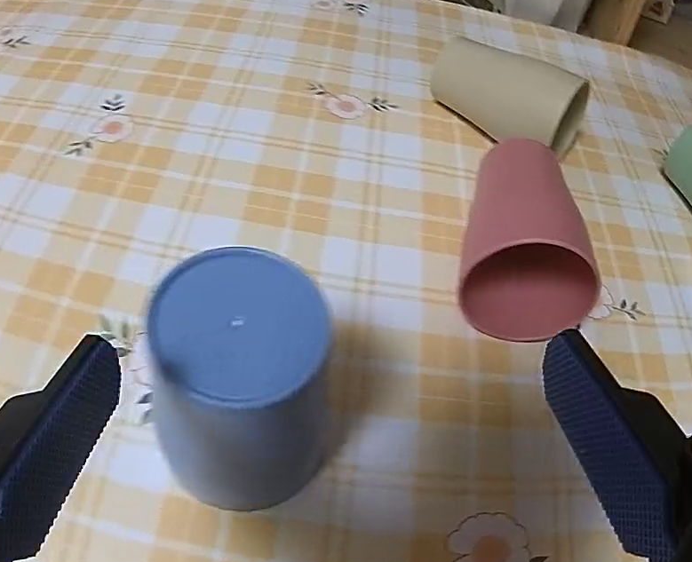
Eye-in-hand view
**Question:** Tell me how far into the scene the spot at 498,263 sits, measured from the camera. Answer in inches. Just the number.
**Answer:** 11.6

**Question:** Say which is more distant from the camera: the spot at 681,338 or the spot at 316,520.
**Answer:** spot at 681,338

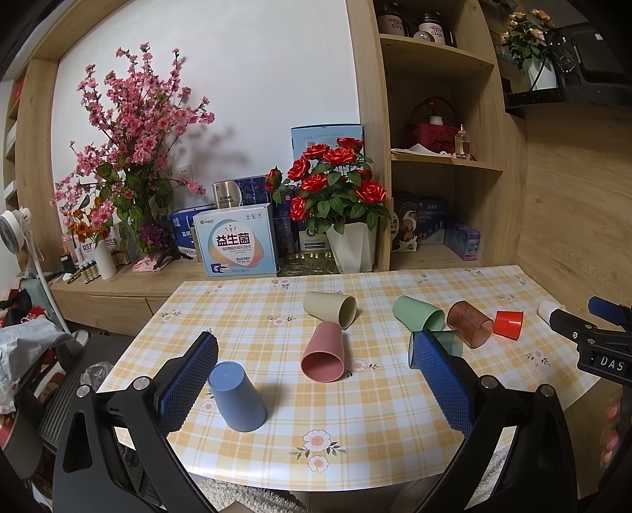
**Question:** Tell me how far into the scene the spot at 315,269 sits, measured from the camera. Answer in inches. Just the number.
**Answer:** 33.0

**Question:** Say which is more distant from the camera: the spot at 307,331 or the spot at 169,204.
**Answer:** spot at 169,204

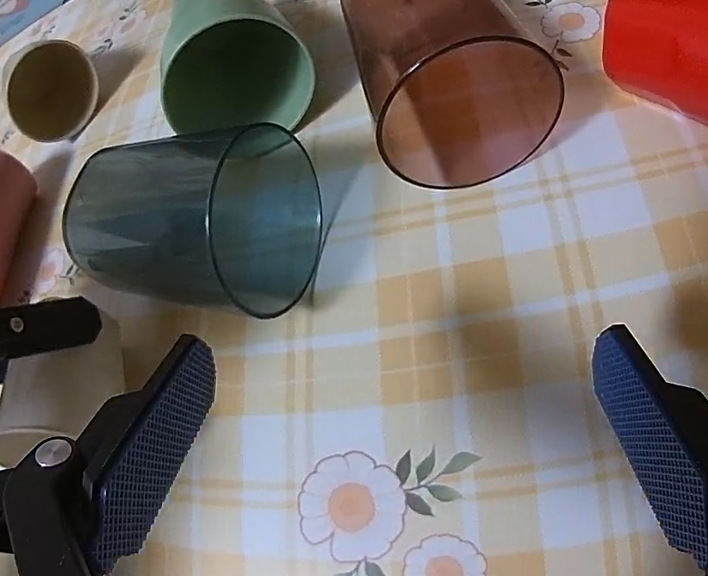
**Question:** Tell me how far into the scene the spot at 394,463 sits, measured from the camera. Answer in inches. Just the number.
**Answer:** 6.8

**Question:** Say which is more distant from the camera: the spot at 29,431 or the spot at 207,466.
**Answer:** spot at 207,466

